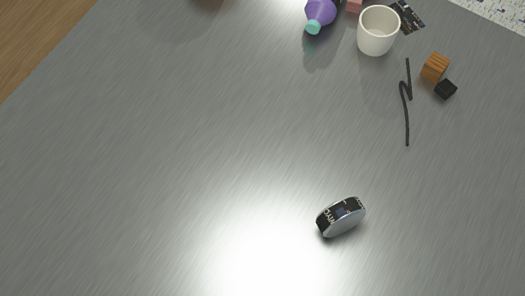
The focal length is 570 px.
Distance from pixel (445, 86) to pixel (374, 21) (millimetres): 204
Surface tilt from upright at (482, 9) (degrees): 90
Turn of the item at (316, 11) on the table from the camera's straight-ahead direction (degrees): 21
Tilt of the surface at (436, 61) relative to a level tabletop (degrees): 0
